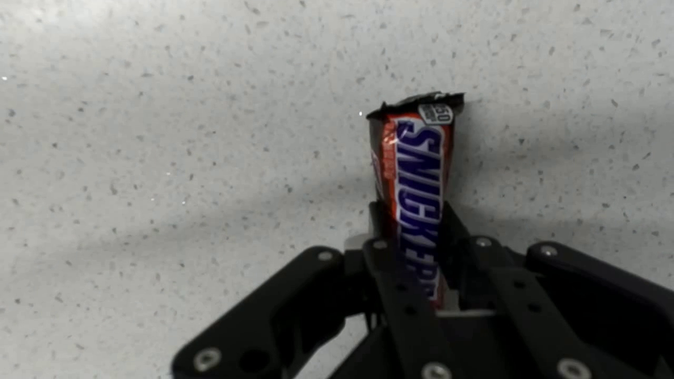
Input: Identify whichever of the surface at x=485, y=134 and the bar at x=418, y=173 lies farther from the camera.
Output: The surface at x=485, y=134
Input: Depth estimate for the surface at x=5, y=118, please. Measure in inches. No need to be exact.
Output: 7 in
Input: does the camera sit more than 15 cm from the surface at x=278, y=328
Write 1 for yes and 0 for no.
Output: 0
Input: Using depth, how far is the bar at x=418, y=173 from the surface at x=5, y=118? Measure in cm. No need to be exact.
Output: 18 cm
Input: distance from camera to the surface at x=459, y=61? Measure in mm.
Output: 157 mm
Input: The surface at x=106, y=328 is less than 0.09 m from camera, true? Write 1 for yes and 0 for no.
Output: 0
